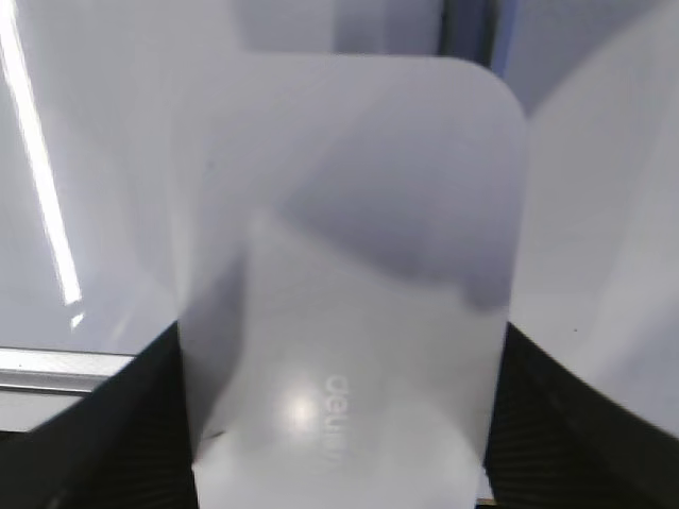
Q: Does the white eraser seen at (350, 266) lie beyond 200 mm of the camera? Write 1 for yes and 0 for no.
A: 0
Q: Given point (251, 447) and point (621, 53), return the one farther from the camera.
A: Probably point (621, 53).
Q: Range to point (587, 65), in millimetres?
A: That's 137 mm.
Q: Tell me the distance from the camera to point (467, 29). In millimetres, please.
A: The camera is 133 mm from point (467, 29).
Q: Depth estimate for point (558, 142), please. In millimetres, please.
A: Somewhere near 148 mm.
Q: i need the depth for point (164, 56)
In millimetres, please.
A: Somewhere near 141 mm.
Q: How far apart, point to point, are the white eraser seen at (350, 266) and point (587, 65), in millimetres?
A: I get 94 mm.
